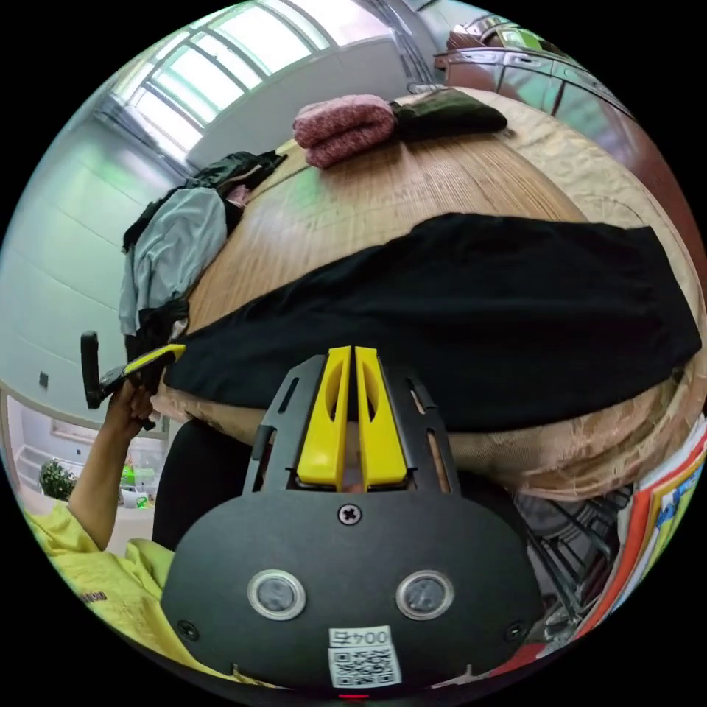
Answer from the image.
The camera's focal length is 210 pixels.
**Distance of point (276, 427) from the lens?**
About 0.073 m.

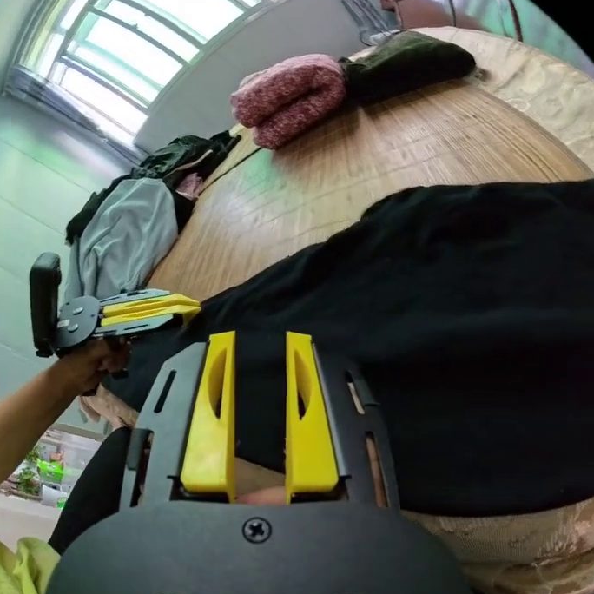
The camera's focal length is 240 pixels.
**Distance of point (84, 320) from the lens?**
About 0.206 m.

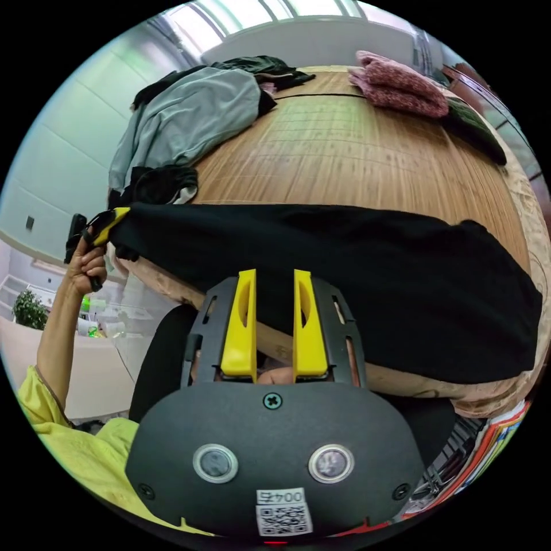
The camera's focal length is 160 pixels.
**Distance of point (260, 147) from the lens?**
About 0.363 m.

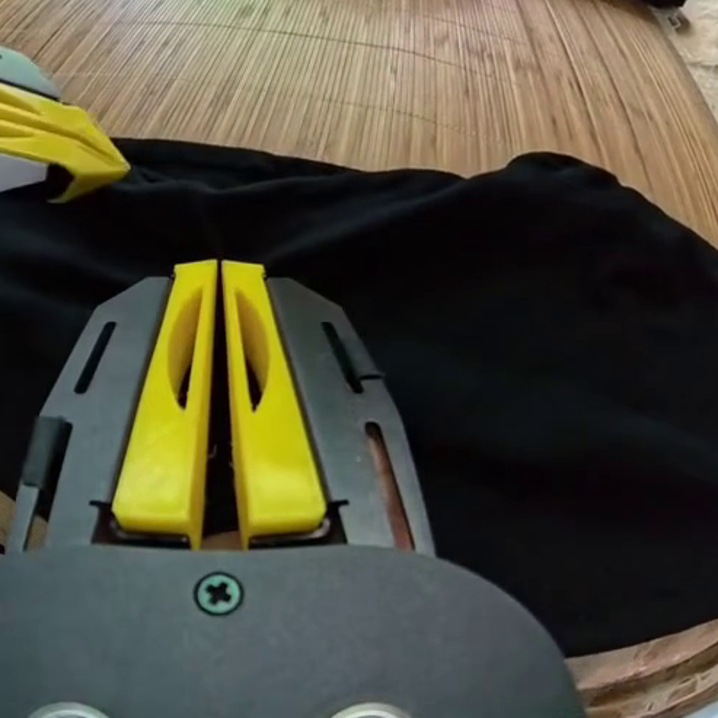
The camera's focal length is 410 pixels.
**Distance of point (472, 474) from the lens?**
About 0.188 m.

